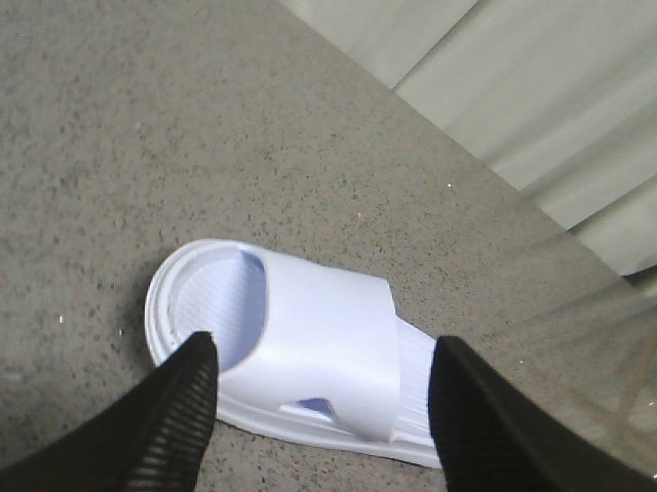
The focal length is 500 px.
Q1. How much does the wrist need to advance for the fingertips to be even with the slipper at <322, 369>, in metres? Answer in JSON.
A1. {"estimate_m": 0.104}

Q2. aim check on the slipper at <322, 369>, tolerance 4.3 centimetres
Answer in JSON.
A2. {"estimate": false}

